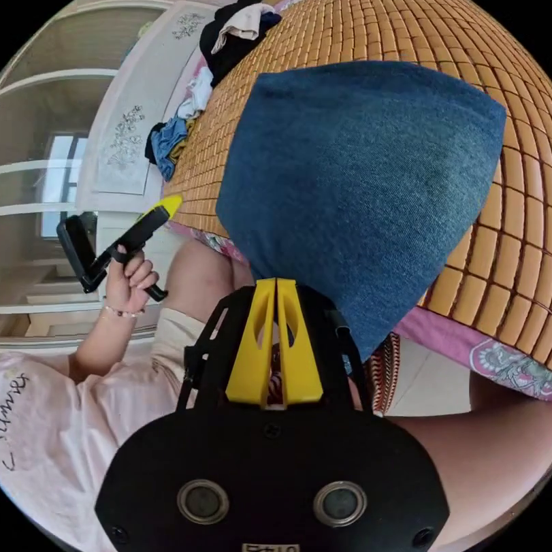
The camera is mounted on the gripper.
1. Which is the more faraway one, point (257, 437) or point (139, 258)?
Point (139, 258).
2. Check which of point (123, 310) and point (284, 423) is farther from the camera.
Point (123, 310).
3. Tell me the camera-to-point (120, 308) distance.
246 millimetres.
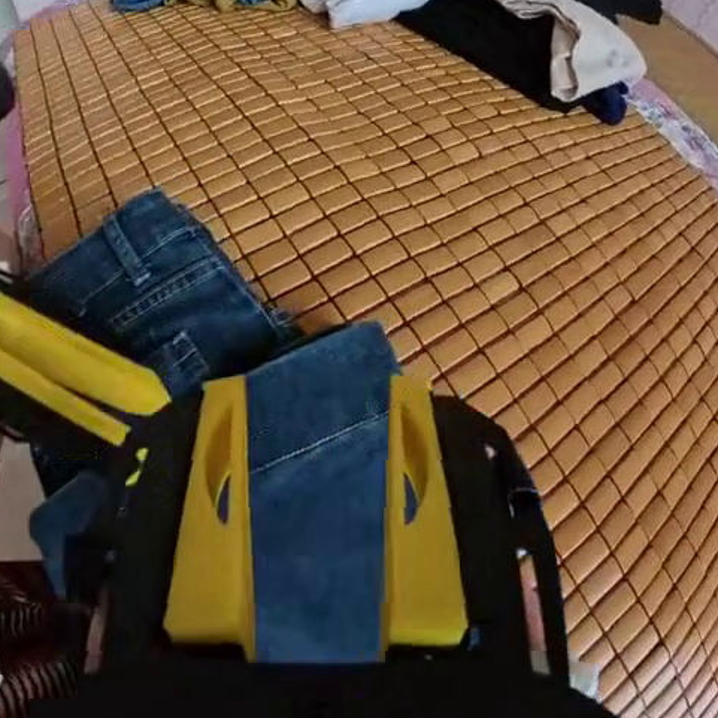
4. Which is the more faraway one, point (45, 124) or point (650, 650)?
Point (45, 124).
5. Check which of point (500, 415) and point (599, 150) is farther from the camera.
Point (599, 150).
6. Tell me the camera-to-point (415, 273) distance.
299 millimetres.
